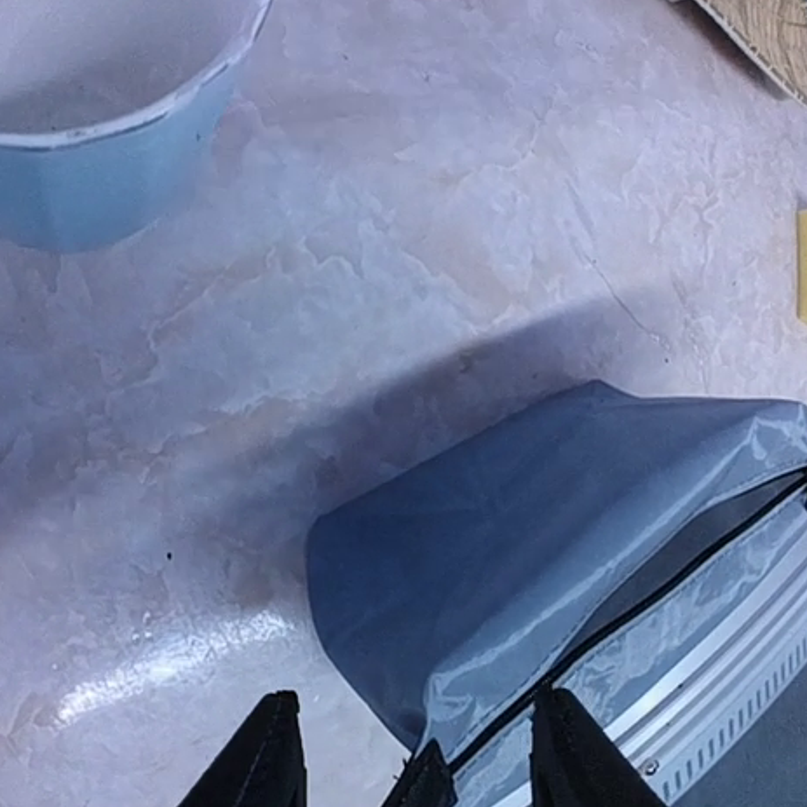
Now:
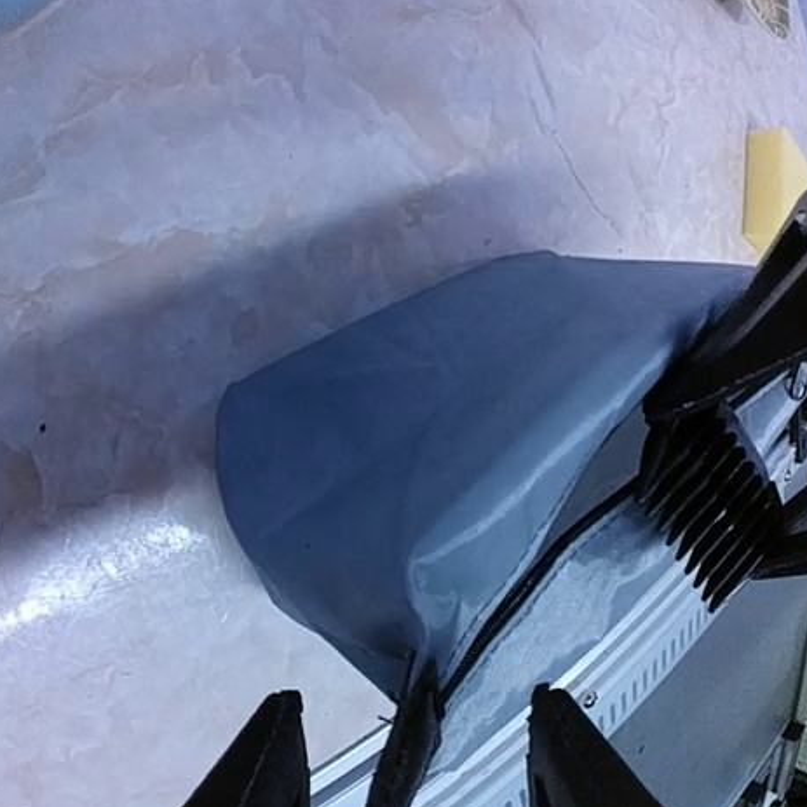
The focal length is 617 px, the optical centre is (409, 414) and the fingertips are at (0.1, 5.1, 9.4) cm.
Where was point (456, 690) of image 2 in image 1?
[467, 763]
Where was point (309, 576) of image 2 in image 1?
[366, 675]
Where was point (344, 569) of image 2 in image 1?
[387, 674]
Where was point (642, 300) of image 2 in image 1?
[657, 453]
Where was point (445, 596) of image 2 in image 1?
[460, 698]
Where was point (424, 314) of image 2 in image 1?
[476, 458]
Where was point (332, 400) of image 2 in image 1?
[391, 537]
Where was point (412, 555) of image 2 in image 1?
[433, 670]
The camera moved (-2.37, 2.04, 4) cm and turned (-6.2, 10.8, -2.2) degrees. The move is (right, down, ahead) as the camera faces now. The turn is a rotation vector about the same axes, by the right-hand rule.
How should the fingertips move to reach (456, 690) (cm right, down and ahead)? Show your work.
Same point in image 1: (467, 763)
Lens distortion: large, but it has little effect on this depth
Without the rotation = (467, 763) rotated by (6.2, -10.8, 2.2) degrees = (339, 680)
Shift in x = 339 - 456 = -117 px
Pixels from centre = 339 - 409 = -70 px
Depth = (focal length · move right - pixels from centre · move ahead) / shift = (617 · (-2.37) - (-70) · 4) / (-117) = (-1462.29 - (-280)) / (-117) = -1182.29 / (-117) = 10.1 cm
Right of the camera ≈ 0.8 cm
Down from the camera ≈ 4.9 cm
From the fingertips = (right, down, depth) - fingertips = (0.8, 4.9, 10.1) - (0.1, 5.1, 9.4) = (0.7, -0.2, 0.7) cm
Between the fingers? maybe
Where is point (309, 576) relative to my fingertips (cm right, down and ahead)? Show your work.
Same point in image 1: (366, 675)
Lens distortion: large, but it has little effect on this depth
Without the rotation = (366, 675) rotated by (6.2, -10.8, 2.2) degrees = (241, 602)
Shift in x = 241 - 309 = -68 px
Pixels from centre = 241 - 409 = -168 px
Depth = (focal length · move right - pixels from centre · move ahead) / shift = (617 · (-2.37) - (-168) · 4) / (-68) = (-1462.29 - (-672)) / (-68) = -790.29 / (-68) = 11.6 cm
Right of the camera = (x - centre x) · depth / focal length = (309 - 409) · 11.6 / 617 = -1.9 cm
Down from the camera = (y - centre y) · depth / focal length = (576 - 414) · 11.6 / 617 = 3.0 cm
From the fingertips = (right, down, depth) - fingertips = (-1.9, 3.0, 11.6) - (0.1, 5.1, 9.4) = (-2.0, -2.1, 2.2) cm
Between the fingers? no
